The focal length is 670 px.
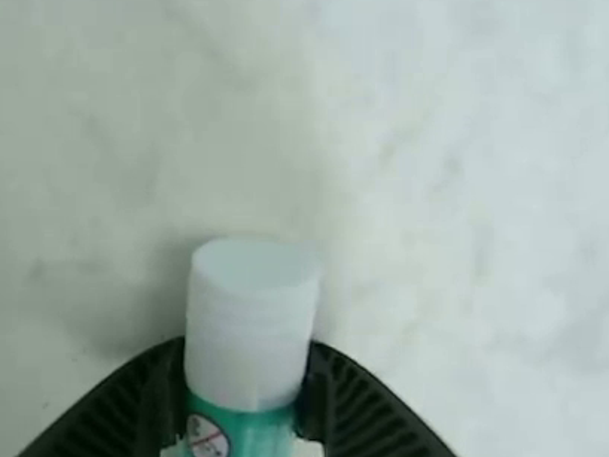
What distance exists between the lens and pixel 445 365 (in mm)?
151

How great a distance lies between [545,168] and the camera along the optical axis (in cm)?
13.5

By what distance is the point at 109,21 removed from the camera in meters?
0.117

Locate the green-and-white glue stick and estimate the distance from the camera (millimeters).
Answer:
[249,295], 110 millimeters

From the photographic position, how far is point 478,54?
12.6 cm

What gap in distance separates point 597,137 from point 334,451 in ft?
0.260

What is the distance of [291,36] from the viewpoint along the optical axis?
122 millimetres

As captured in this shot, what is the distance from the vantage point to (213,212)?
0.133 meters

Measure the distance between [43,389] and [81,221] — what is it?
41 millimetres

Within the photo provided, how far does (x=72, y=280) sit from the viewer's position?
13.3cm

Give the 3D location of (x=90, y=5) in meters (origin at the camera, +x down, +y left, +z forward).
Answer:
(-0.038, 0.037, 0.115)

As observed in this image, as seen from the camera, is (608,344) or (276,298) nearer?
(276,298)

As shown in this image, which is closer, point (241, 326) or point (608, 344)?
point (241, 326)

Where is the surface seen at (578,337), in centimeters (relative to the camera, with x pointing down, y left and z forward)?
(2.4, -6.0, 14.9)

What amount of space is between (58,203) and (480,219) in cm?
8.3

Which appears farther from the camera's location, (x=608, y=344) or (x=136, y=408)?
(x=608, y=344)

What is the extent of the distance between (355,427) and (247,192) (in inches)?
1.99

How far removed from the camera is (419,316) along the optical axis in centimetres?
14.6
